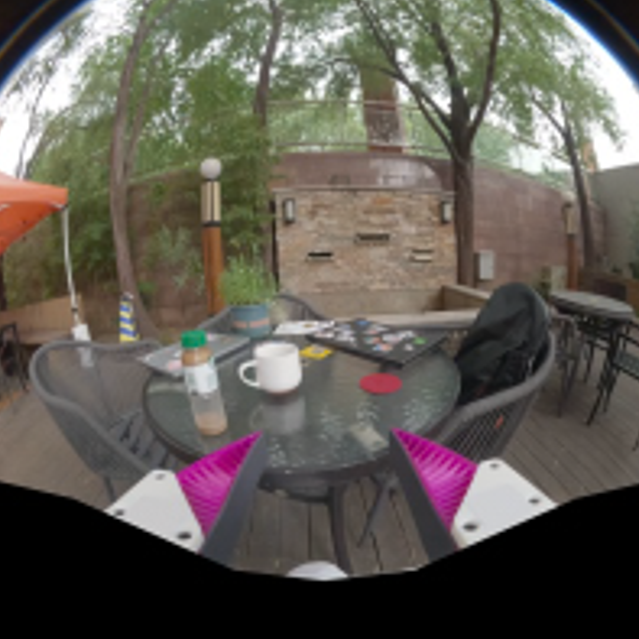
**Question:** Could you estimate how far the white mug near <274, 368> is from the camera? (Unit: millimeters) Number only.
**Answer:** 536

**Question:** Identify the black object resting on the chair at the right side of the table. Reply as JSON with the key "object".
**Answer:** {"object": "backpack"}

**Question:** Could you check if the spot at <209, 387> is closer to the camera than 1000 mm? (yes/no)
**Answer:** Yes.

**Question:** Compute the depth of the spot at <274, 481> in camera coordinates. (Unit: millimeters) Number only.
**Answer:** 336

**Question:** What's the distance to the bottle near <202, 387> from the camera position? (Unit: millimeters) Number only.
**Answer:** 396

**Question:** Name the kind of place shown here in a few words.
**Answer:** An outdoor patio with wooden decking

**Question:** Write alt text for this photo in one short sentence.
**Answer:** A gripper with magenta fingers faces a round patio table holding a white mug, a bottle and a sticker-covered laptop.

